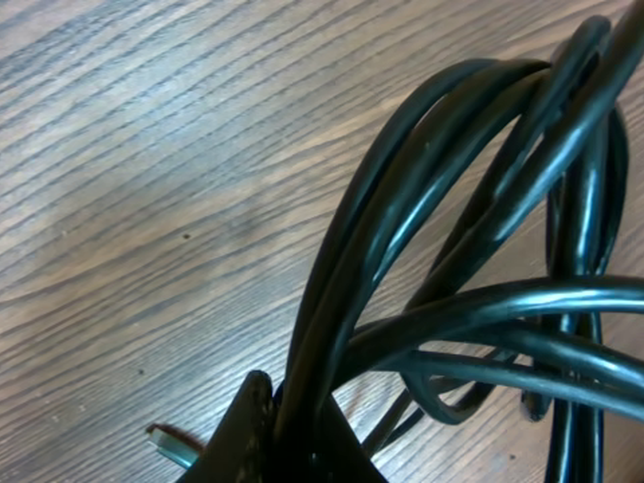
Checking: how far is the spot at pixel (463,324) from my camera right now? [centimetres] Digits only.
8.5

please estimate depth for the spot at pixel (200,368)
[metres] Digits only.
0.229

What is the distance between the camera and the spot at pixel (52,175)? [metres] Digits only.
0.194

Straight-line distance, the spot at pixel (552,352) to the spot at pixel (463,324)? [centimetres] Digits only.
2.0

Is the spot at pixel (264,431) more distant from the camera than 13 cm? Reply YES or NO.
NO

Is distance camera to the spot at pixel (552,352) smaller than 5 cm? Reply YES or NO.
NO

